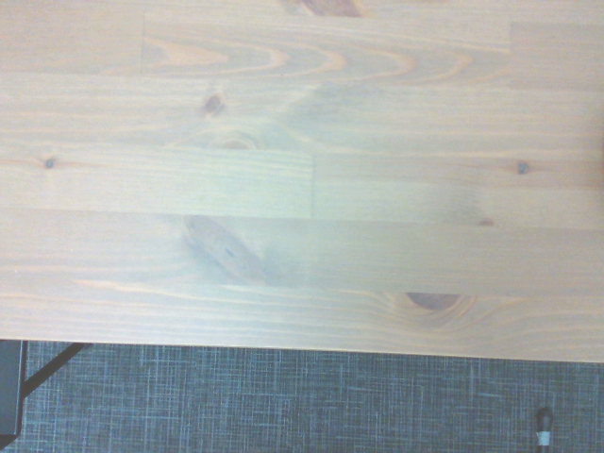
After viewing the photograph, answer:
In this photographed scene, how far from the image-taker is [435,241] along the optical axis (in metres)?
0.40

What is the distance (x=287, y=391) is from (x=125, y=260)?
31.05 inches

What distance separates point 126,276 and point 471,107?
0.871ft

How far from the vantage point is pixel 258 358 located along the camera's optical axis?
3.680 feet

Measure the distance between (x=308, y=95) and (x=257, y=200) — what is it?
83 millimetres

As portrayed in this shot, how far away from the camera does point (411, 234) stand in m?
0.40

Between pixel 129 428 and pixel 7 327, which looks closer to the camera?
pixel 7 327

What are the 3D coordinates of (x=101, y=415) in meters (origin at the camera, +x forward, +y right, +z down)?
(1.116, -0.390, 0.376)

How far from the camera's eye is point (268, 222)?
0.40m

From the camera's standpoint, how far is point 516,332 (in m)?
0.40

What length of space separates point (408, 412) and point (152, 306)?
0.84m

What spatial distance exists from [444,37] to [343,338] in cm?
22.3

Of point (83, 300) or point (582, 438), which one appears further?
point (582, 438)

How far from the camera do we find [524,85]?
400 mm

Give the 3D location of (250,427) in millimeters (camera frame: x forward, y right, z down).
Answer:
(1114, -102, 398)

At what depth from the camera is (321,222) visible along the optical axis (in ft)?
1.31

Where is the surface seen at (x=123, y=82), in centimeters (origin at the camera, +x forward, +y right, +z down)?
(40.6, -12.7, -9.8)

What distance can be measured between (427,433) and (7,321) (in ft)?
2.99

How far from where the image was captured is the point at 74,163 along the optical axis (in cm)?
40.0

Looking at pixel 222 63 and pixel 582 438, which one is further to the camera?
pixel 582 438

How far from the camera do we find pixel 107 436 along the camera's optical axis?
3.654 ft
